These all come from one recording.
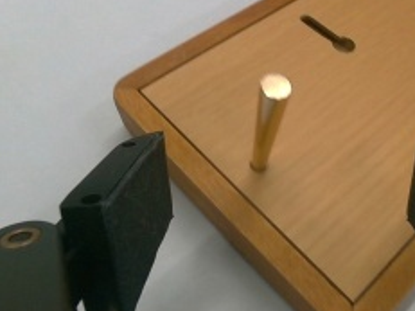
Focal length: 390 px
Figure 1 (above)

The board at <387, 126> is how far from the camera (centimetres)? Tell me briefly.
Roughly 13.7 cm from the viewpoint.

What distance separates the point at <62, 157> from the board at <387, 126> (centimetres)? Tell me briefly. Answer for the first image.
Roughly 12.4 cm.

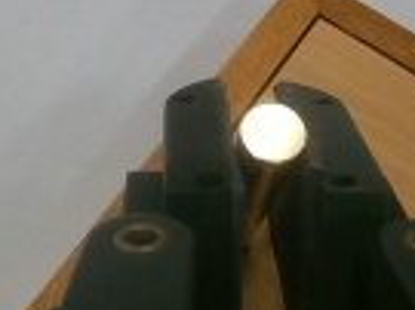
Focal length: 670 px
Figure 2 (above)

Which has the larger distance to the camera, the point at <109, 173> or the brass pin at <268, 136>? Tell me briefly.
The farther one is the point at <109, 173>.

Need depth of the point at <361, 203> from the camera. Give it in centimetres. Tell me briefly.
Estimated at 7.8 cm.

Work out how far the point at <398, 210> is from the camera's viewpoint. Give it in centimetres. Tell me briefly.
8.2 cm.

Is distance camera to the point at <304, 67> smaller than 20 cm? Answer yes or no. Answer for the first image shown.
yes

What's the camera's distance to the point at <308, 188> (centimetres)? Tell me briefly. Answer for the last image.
8.2 cm, roughly.

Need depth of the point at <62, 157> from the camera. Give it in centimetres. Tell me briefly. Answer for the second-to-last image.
I'd estimate 15.9 cm.

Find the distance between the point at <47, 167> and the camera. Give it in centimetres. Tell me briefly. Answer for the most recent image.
Its depth is about 13.7 cm.

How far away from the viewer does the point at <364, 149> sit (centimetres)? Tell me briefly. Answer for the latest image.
8.9 cm or so.

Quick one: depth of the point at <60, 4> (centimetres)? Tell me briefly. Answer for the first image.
The camera is 20.9 cm from the point at <60, 4>.

